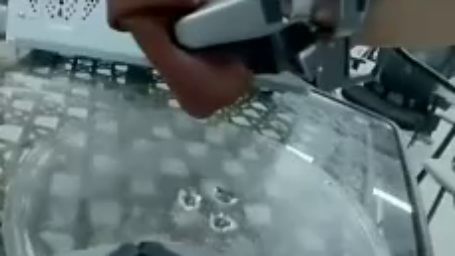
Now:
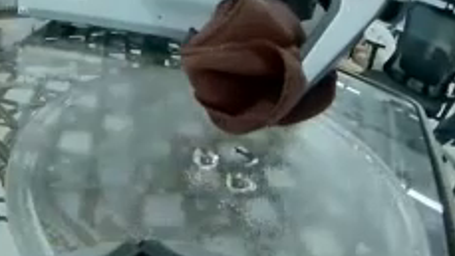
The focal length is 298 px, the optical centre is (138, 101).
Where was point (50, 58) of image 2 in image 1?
[38, 89]
